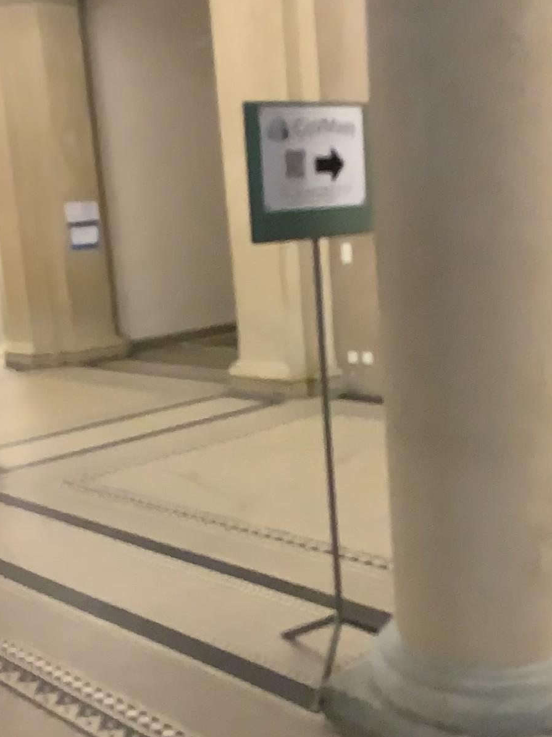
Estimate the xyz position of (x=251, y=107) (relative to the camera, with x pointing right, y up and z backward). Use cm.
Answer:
(-7, 75, -286)

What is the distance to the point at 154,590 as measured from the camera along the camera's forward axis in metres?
4.02

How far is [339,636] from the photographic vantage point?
134 inches

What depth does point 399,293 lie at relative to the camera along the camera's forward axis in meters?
2.53

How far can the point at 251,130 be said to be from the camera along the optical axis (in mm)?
2848

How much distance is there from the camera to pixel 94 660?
341cm

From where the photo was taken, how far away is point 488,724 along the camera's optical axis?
8.20 feet

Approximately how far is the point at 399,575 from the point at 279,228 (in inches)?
42.3

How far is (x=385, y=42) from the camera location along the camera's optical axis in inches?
95.3

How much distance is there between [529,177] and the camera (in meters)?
2.40

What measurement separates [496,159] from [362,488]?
2.79 metres

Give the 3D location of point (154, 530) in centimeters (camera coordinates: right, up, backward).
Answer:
(-59, -79, -474)

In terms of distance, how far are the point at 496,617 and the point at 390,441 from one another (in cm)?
54

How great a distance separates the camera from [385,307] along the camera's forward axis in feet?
8.47

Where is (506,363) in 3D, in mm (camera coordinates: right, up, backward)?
(574, 13, -2448)
